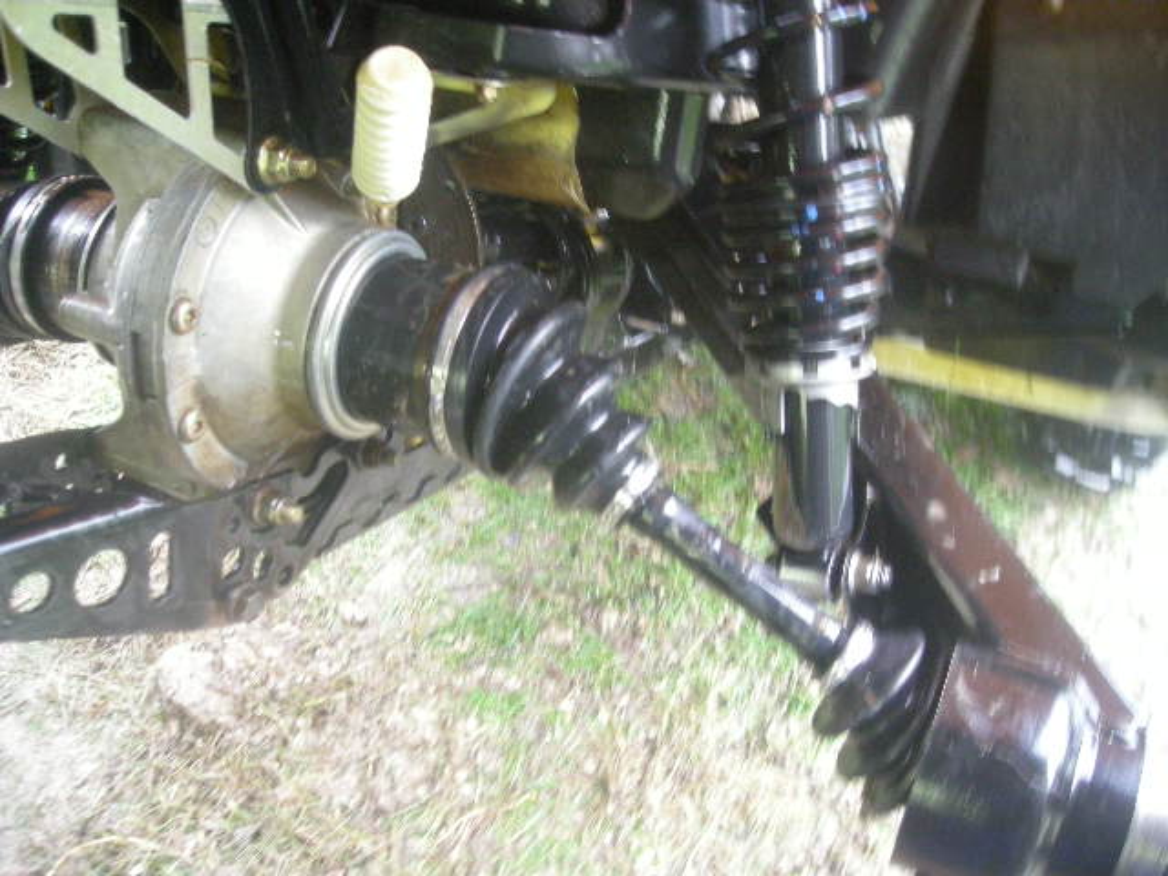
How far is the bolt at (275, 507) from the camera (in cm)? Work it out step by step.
Opposite edges: (253, 505), (305, 518)
Actual size ≈ 2.8 cm
Size in pixels = √((305 − 253)² + (518 − 505)²) = 54 px
Focal length ≈ 1180 px
Distance = focal length × actual size / size in pixels = 1180 × 2.8 / 54 = 61.2 cm
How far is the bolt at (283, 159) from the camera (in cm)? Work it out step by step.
Opposite edges: (256, 163), (317, 163)
Actual size ≈ 2.9 cm
Size in pixels = 317 − 256 = 61 px
Distance = focal length × actual size / size in pixels = 1180 × 2.9 / 61 = 56.1 cm
